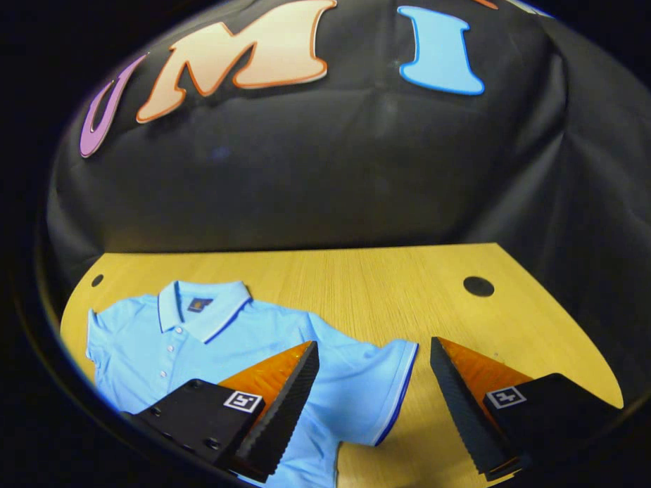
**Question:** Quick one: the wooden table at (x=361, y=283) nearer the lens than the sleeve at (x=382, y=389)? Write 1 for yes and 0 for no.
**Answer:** 0

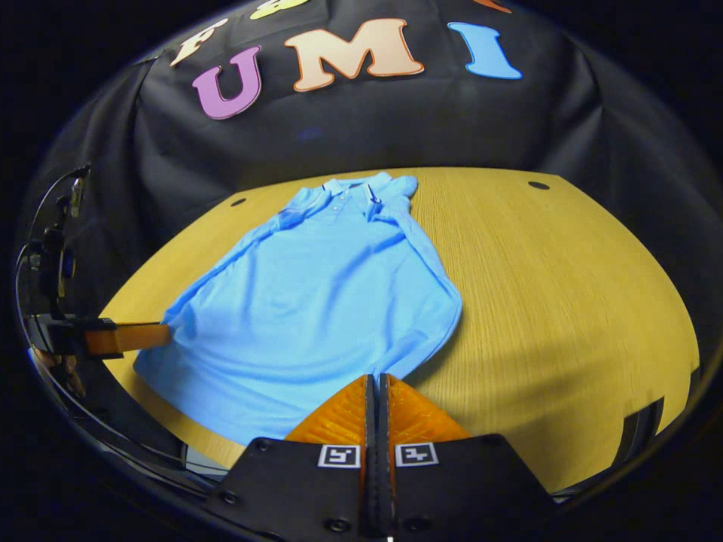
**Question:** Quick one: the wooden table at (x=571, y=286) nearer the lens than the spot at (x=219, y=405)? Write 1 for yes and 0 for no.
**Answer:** 0

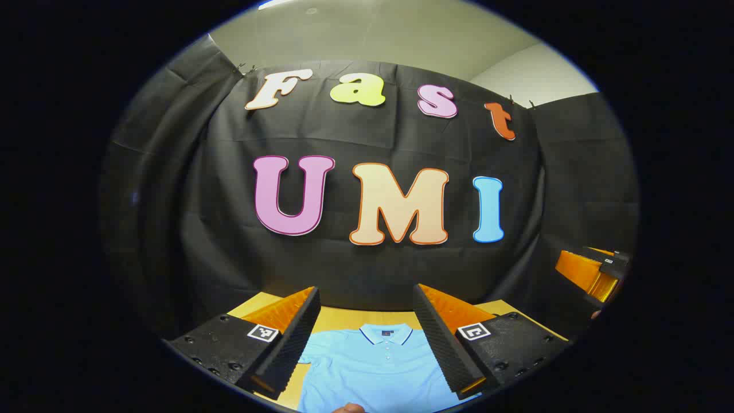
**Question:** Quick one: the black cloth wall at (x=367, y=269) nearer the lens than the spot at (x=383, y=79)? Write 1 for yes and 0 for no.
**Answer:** 1

